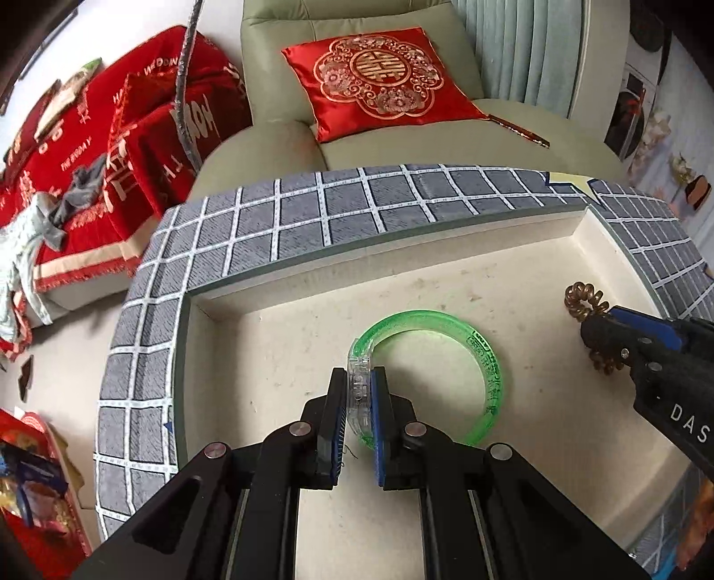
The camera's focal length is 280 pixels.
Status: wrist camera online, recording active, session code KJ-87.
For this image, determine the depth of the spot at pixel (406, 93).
488 mm
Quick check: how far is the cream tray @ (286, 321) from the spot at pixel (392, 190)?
146 mm
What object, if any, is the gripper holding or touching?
A green ring with a clear section
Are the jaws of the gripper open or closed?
Nearly closed
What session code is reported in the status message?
The reported session code is KJ-87.
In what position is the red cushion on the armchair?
The red cushion is propped against the backrest of the armchair.
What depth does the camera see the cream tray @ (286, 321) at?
155 mm
